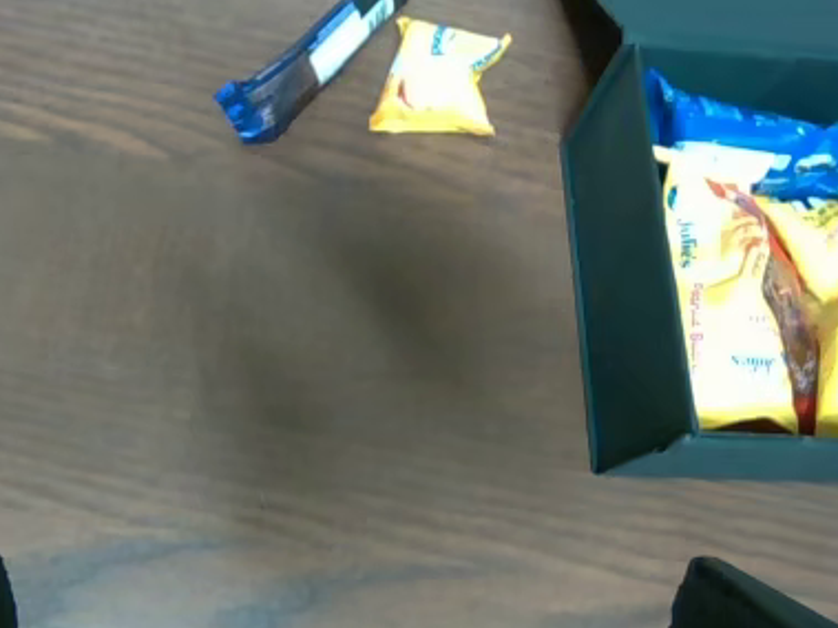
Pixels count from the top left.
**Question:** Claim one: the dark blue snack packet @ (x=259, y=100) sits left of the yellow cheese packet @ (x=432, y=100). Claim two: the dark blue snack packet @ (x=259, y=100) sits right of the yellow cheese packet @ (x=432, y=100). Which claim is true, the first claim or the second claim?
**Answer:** the first claim

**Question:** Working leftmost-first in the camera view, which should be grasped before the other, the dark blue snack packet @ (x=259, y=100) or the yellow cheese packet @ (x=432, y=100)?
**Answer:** the dark blue snack packet

